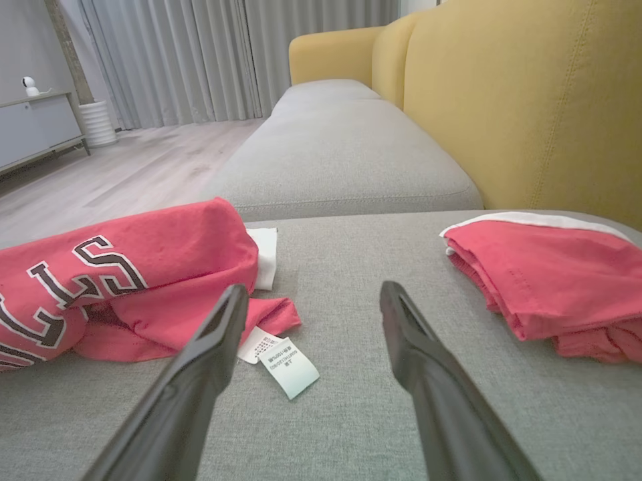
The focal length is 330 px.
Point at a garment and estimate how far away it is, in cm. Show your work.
Pixel: (105, 291)
Opposite edges: (55, 236), (78, 352)
Span in the image = sqrt((78 - 55)**2 + (352 - 236)**2) = 118 px
Real span ~ 8.6 cm
Distance = focal length * real span / span in the image = 330 * 8.6 / 118 = 24.1 cm
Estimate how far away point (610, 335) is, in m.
0.193
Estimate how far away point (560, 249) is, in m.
0.247
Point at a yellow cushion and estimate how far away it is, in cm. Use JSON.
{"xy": [572, 94], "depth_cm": 43.7}
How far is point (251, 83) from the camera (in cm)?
336.6
